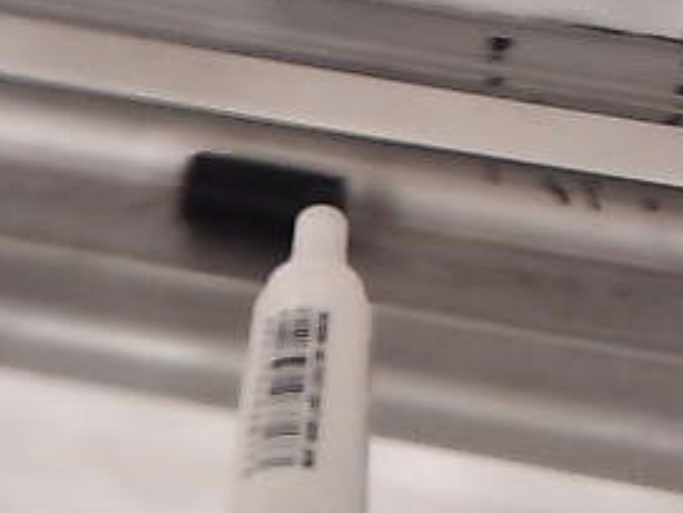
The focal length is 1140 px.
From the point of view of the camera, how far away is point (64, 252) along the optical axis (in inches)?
9.05

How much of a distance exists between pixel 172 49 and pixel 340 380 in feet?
0.447

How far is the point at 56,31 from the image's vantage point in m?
0.248

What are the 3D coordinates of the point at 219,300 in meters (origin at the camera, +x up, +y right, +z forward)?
(-0.009, -0.024, 0.222)

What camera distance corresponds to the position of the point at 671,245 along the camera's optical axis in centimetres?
23.6

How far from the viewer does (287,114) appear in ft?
0.817

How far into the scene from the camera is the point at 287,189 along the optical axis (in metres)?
0.234

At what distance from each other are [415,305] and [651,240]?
0.173 feet

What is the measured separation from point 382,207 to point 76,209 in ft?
0.208

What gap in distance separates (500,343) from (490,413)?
1.6cm

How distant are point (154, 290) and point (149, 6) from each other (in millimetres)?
61

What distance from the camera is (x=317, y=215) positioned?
0.513ft

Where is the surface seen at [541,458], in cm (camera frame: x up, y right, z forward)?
(-3.7, 3.7, 20.9)

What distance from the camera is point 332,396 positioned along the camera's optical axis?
0.410ft

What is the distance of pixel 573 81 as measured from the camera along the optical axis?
23.2cm

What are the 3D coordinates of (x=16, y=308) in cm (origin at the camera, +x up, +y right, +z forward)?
(-1.0, -6.2, 22.0)

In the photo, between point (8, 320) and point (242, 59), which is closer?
point (8, 320)

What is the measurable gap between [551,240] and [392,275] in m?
0.035

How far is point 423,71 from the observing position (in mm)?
237
